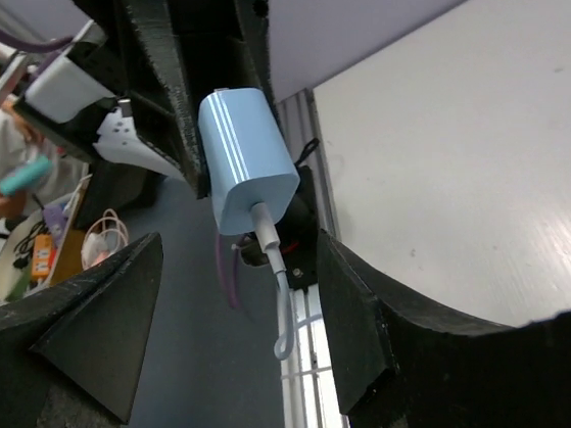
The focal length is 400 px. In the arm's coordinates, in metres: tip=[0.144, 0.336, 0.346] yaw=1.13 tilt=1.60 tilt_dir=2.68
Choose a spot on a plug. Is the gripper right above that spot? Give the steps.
Plug: pixel (242, 157)
Going straight down, the gripper lands at: (471, 417)
Offset right in the picture ≈ 0.018 m (measured in the arm's xy plane; from this camera angle, the point appears left of the landing spot)
Offset up in the picture ≈ 0.016 m
Picture right, in the arm's axes = (cos(yaw), sin(yaw)) = (cos(1.13), sin(1.13)) = (0.427, 0.904)
Picture up, in the arm's axes = (-sin(yaw), cos(yaw)) = (-0.904, 0.427)
Move = offset right × picture right + offset up × picture up = 0.018 × (0.427, 0.904) + 0.016 × (-0.904, 0.427) = (-0.007, 0.023) m
Target = tip + move = (0.144, 0.336) + (-0.007, 0.023) = (0.137, 0.359) m
Length of the move = √((-0.007)² + 0.023²) = 0.024 m
Lined up (within 0.02 m)? 0.024 ≥ 0.02, so no
